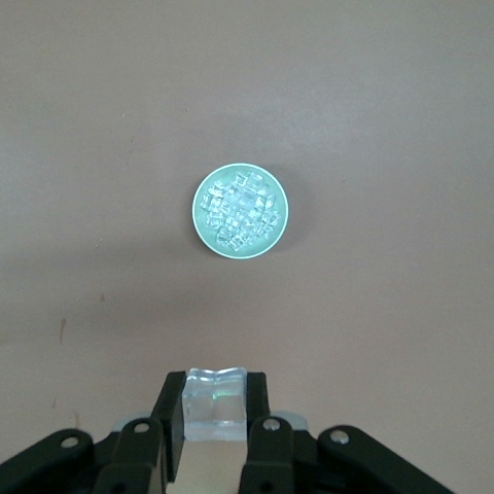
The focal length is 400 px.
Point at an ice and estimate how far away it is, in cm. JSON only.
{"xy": [213, 393], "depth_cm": 15.0}
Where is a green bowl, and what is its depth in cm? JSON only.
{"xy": [224, 174], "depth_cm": 57.0}
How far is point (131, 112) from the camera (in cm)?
58.2
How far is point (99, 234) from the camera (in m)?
0.617
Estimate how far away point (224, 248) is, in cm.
58.6
